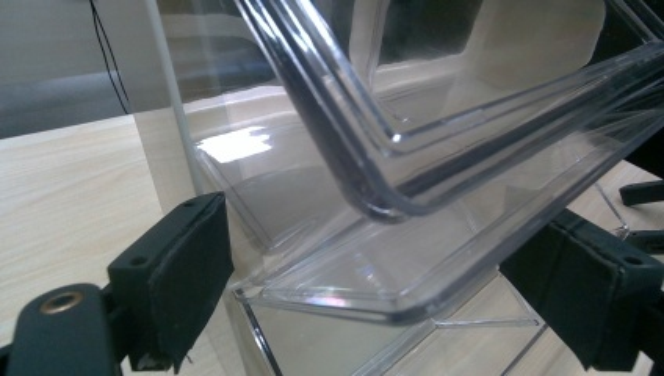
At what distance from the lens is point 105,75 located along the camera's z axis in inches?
55.62

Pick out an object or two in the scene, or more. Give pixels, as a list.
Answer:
- drawer [437, 259]

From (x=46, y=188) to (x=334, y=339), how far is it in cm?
28.5

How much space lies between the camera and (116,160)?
1.114 ft

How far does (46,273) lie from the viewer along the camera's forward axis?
24.2 cm

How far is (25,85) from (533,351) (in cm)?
172.6

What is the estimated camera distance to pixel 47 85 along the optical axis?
4.276 feet

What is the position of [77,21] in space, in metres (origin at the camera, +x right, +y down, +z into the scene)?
(-0.927, -0.609, 1.228)

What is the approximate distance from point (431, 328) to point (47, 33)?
5.195ft

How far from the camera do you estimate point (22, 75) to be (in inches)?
48.48

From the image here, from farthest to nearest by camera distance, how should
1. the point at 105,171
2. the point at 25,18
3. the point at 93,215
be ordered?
the point at 25,18 > the point at 105,171 > the point at 93,215

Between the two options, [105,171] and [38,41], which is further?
[38,41]

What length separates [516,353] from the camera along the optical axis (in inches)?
9.49

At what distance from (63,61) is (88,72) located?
0.283 ft

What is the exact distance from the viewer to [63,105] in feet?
4.338

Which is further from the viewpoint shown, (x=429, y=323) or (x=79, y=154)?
(x=79, y=154)

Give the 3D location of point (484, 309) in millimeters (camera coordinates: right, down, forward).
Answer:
(119, 94, 263)

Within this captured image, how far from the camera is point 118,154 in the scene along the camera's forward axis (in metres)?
0.347
